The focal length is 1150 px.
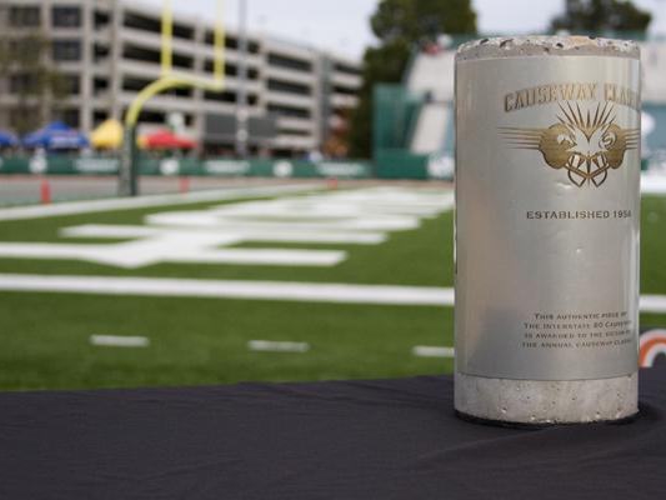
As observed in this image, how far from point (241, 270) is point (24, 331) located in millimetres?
4194

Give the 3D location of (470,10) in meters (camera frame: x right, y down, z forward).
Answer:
(8.14, -14.16, 68.32)

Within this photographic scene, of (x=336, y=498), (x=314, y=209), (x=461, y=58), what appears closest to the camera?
(x=336, y=498)

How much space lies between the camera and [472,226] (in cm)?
183

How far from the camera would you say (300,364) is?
6.62m

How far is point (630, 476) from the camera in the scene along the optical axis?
1.50 m

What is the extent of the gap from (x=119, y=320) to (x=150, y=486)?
6.93m

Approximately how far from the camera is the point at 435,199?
2952 centimetres

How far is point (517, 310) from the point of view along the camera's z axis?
5.83 ft

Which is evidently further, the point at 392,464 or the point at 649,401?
the point at 649,401

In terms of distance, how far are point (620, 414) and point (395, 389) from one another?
0.45 meters

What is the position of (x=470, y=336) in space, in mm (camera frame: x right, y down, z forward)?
(219, 139, 1843)

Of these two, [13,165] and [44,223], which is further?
[13,165]

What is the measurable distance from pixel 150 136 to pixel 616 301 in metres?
53.1

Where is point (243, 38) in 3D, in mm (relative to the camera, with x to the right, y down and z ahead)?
(-3554, -8368, 45592)

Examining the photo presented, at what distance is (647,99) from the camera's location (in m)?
51.5

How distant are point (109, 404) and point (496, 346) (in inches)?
25.6

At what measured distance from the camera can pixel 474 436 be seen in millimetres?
1732

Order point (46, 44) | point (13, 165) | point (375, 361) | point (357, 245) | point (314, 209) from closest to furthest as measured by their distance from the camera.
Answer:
point (375, 361) → point (357, 245) → point (314, 209) → point (13, 165) → point (46, 44)

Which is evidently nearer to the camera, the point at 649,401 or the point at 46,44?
the point at 649,401

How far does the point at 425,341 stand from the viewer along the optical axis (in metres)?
7.48

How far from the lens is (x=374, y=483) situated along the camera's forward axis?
146 centimetres

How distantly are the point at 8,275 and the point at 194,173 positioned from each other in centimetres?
3548
